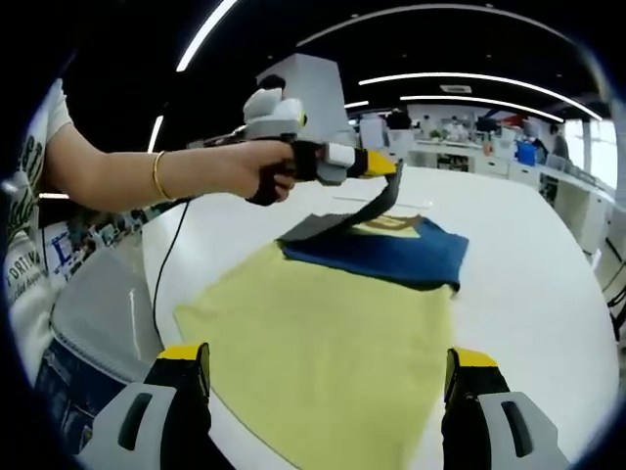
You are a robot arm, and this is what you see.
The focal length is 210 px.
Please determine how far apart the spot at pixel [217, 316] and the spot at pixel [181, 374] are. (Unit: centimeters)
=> 21.9cm.
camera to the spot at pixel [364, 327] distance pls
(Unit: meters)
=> 0.210m.
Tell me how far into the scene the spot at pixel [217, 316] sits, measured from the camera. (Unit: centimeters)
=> 25.6cm.
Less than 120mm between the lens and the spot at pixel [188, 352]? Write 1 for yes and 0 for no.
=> 1
